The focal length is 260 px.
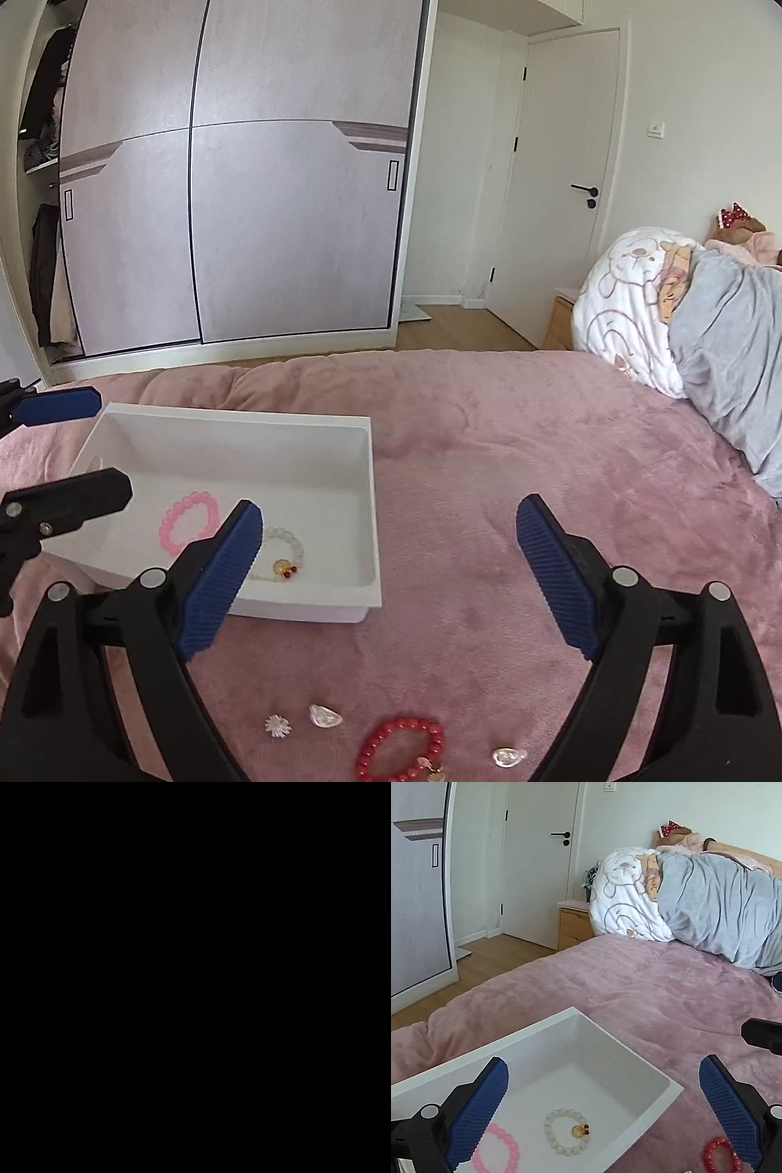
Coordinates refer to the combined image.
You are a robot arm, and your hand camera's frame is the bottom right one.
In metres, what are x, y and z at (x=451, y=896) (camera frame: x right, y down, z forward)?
(-1.206, -0.727, 1.999)

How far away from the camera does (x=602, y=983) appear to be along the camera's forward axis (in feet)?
2.138

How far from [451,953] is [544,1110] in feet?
5.306

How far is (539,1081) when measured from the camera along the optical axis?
35.8 cm

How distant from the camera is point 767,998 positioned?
27.87 inches

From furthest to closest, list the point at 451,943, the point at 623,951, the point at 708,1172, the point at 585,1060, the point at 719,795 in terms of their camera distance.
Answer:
the point at 451,943 → the point at 719,795 → the point at 623,951 → the point at 585,1060 → the point at 708,1172

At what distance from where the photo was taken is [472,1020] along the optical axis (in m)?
0.427

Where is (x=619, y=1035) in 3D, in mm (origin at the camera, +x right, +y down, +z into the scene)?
(65, 115, 501)

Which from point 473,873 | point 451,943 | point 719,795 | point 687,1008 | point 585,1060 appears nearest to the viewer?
point 585,1060

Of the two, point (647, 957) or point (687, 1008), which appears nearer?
point (687, 1008)

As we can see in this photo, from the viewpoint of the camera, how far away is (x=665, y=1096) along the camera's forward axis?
0.835 ft

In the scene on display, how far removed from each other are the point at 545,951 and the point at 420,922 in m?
1.223

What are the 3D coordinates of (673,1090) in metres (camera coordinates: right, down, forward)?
(0.098, 0.129, 0.263)

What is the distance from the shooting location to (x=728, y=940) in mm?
916

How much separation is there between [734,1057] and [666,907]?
660 mm

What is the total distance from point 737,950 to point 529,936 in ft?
6.354

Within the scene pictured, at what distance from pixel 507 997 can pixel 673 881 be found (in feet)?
2.591

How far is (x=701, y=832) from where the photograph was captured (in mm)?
1326

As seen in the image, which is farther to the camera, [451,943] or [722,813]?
[451,943]

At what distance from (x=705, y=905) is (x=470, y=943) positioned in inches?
85.33

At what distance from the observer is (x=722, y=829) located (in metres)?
1.244

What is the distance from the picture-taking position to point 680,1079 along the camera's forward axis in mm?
403

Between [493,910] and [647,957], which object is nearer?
[647,957]
